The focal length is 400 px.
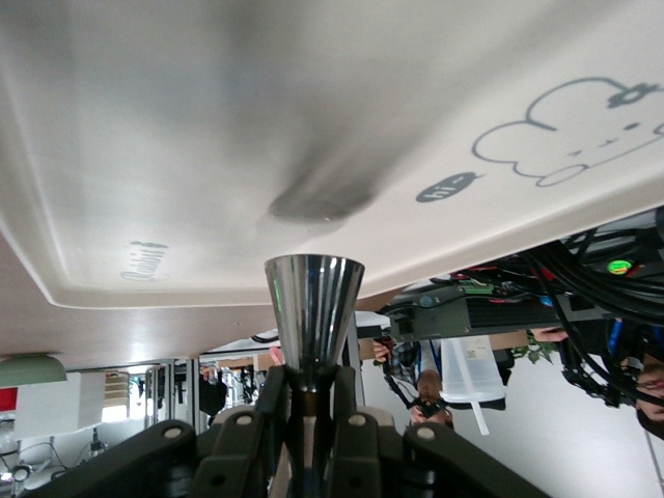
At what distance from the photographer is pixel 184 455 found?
107 mm

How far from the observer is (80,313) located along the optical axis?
353 mm

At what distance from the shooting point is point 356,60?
0.083 meters

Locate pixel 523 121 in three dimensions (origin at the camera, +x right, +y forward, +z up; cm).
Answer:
(5.4, 11.4, 3.8)

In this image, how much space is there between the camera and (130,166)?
0.373ft

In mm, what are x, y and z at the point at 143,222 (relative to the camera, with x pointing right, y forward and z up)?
(-75, 157, 12)

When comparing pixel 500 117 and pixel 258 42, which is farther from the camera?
pixel 500 117

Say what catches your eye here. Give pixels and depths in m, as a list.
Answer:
- shiny metal cone-shaped cup (312,307): 0.149 m

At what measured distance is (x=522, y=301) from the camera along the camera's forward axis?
0.464m

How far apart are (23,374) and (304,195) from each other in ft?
2.897

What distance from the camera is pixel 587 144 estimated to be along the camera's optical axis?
132 mm

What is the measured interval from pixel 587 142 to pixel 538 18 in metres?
0.071

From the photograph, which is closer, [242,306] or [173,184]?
[173,184]

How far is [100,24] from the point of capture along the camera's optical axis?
67mm

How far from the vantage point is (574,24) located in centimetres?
7.9

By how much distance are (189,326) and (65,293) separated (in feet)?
0.976

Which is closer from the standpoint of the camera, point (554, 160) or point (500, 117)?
point (500, 117)

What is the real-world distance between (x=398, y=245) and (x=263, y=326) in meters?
0.451
